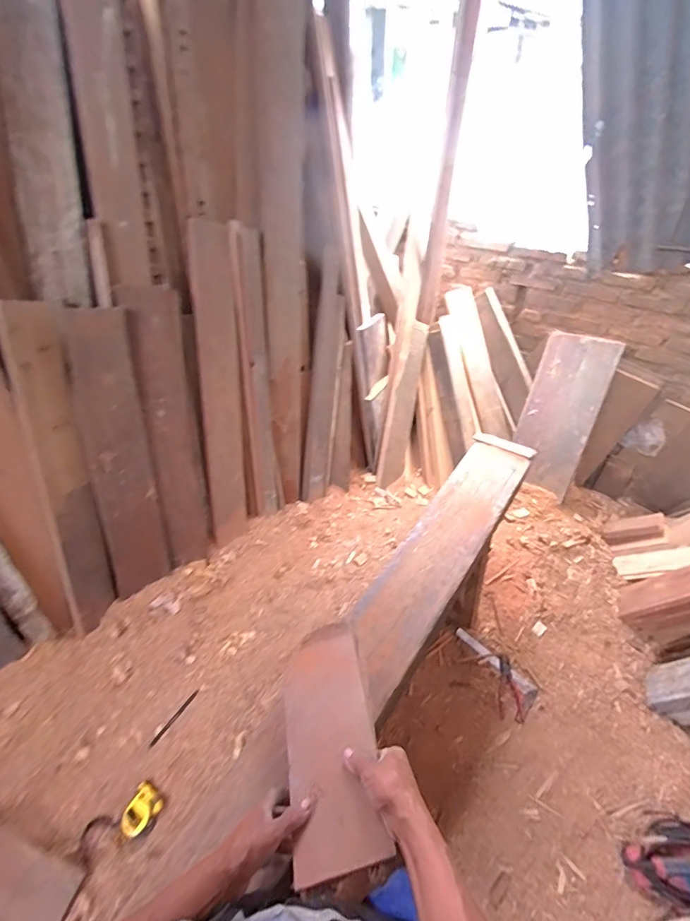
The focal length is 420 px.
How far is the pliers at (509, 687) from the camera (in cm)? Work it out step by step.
Opposite edges: (506, 656), (515, 721)
Actual span across the view ~ 21.7 cm
Span in the image = sqrt((515 - 506)**2 + (721 - 656)**2) = 66 px
Depth = focal length * actual span / span in the image = 420 * 21.7 / 66 = 138.1 cm
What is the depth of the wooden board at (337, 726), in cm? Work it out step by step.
Opposite edges: (326, 626), (345, 879)
Actual span across the view ~ 40.7 cm
Span in the image = sqrt((345 - 326)**2 + (879 - 626)**2) = 254 px
Depth = focal length * actual span / span in the image = 420 * 40.7 / 254 = 67.3 cm
